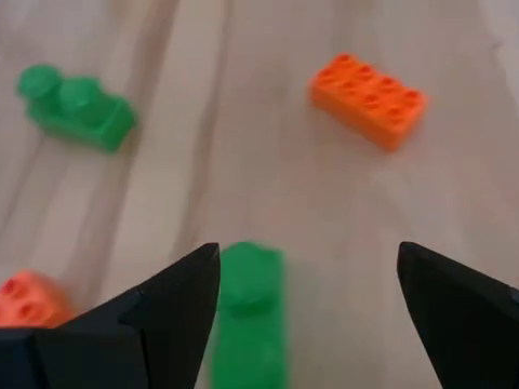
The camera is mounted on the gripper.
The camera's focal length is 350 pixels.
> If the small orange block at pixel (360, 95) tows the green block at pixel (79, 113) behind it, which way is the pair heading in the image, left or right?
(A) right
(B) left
A
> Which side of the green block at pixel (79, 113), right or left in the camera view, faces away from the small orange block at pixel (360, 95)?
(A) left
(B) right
A
